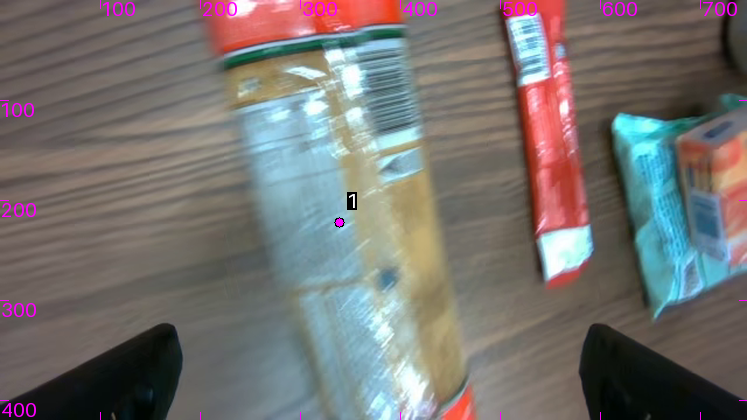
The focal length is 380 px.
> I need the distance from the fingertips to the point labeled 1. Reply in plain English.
The gap between the jaw tips and the point labeled 1 is about 74 mm.
